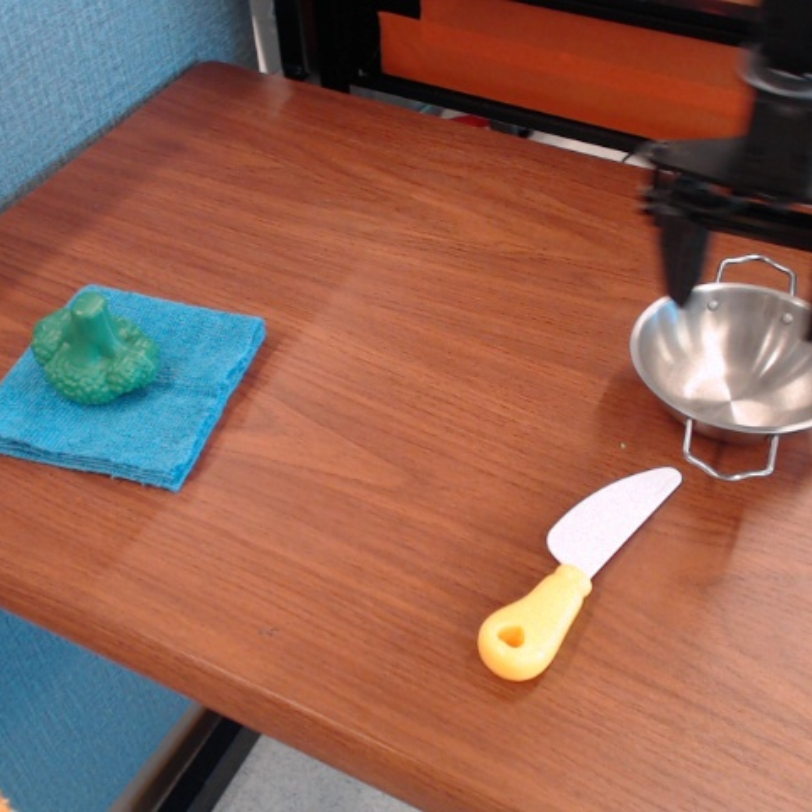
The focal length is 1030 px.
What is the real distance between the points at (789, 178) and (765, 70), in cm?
4.2
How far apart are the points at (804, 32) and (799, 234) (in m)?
0.08
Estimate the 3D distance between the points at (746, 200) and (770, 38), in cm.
7.3
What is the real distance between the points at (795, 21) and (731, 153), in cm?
6.6
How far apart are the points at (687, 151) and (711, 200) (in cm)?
2.2
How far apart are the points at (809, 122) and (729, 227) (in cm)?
5.9
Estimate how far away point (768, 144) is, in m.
0.36
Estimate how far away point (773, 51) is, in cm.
33.5
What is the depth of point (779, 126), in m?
0.35
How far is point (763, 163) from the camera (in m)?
0.36
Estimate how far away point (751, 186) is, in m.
0.37
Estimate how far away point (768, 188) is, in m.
0.37
